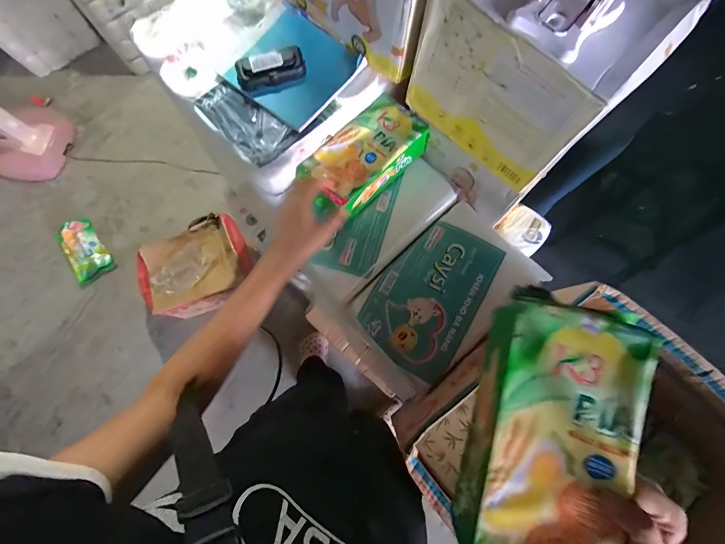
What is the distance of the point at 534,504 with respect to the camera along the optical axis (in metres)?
0.248

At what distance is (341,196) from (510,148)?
0.853ft

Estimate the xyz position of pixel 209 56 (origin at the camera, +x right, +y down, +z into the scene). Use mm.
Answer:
(-260, -367, 577)

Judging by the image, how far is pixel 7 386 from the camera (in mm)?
1345

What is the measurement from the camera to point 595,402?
24.9 cm

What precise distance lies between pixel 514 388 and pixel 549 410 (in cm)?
2.9

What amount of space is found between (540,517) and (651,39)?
1.676ft

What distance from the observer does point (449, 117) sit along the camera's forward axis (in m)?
0.525

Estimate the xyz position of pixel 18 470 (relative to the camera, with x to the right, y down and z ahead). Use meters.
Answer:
(-0.205, 0.118, 0.201)

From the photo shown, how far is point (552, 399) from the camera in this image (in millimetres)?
254

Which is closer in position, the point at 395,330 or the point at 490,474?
the point at 490,474

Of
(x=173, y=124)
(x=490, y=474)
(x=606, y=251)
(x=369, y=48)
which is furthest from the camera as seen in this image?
(x=173, y=124)

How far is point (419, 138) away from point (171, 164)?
1.380 meters

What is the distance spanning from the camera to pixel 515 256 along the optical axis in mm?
627

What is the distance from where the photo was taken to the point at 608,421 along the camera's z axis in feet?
0.810

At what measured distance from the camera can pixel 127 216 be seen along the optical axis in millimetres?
1431

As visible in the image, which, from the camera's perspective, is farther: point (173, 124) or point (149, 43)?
point (173, 124)

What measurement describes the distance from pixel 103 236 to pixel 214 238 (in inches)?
22.98

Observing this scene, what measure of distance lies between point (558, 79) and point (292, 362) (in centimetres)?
116.9

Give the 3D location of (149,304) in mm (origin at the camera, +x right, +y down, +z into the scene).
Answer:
(-739, 113, 1171)

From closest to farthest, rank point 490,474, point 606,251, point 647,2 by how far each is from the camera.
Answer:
point 490,474 → point 647,2 → point 606,251

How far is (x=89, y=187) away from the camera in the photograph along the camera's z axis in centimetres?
142.5

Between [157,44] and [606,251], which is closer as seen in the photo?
[157,44]
